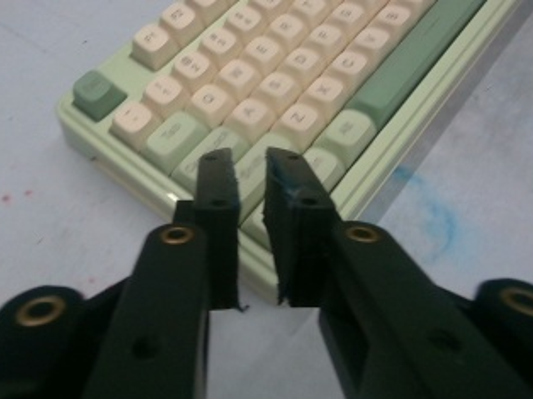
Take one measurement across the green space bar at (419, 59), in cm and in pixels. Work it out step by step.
Actual size ~ 1.8 cm
Opposite edges: (401, 43), (431, 69)
Size in the image = sqrt((431 - 401)**2 + (69 - 43)**2) = 40 px
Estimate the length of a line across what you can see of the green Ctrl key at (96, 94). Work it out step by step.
Actual size ~ 1.8 cm
Opposite edges: (84, 110), (108, 80)
Size in the image = sqrt((108 - 84)**2 + (110 - 80)**2) = 38 px
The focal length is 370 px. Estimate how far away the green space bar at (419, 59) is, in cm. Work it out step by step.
Depth = focal length * actual size / size in the image = 370 * 1.8 / 40 = 16.6 cm
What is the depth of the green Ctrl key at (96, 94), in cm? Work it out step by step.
Depth = focal length * actual size / size in the image = 370 * 1.8 / 38 = 17.5 cm
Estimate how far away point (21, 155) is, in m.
0.205
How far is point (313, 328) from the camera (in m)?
0.142
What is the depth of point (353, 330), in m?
0.076
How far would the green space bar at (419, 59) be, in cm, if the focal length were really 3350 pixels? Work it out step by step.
Depth = focal length * actual size / size in the image = 3350 * 1.8 / 40 = 150.8 cm
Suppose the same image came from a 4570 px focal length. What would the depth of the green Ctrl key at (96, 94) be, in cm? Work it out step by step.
Depth = focal length * actual size / size in the image = 4570 * 1.8 / 38 = 216.5 cm
